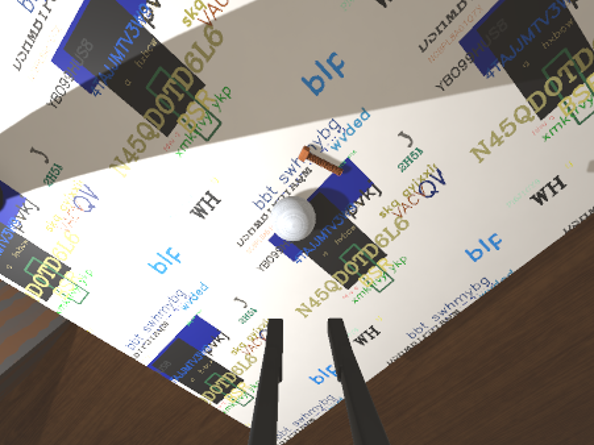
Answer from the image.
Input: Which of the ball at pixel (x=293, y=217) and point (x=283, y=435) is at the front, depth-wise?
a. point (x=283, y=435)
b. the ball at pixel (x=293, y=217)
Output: b
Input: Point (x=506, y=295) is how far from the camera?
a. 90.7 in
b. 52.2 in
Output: b
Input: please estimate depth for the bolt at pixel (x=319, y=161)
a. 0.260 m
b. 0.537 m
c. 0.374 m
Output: c
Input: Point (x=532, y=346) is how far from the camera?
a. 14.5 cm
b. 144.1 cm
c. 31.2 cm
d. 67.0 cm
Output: b
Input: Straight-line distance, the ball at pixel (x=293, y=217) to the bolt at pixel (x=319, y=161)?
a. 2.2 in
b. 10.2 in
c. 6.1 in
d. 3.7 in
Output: d
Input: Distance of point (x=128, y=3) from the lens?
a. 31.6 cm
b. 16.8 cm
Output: a
